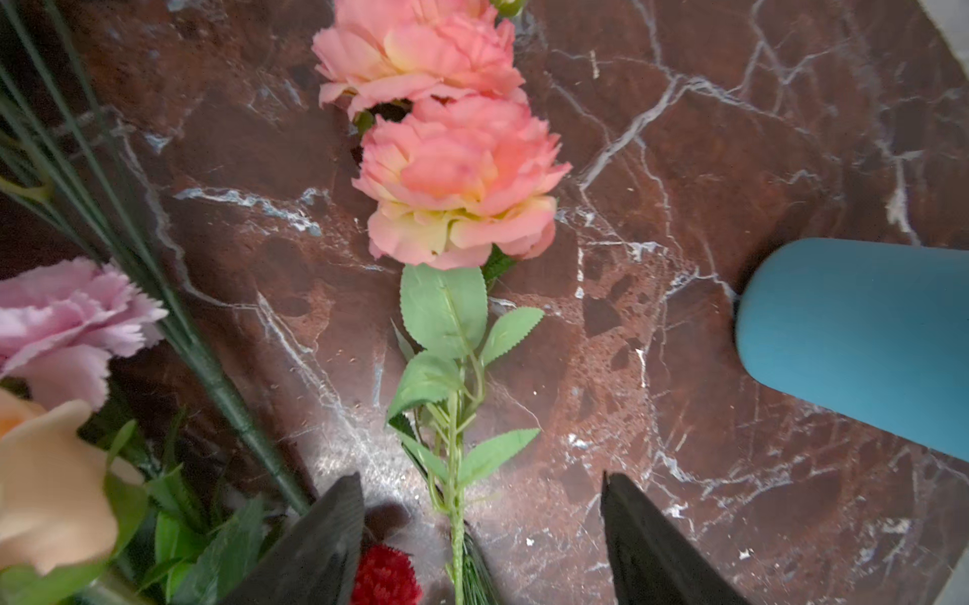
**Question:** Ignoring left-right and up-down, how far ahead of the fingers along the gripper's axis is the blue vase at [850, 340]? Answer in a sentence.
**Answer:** The blue vase at [850, 340] lies ahead of the gripper tips, along the gripper axis, by 86 millimetres.

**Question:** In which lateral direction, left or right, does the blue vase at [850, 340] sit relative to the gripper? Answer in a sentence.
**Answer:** To reach the blue vase at [850, 340], the hand has to go right.

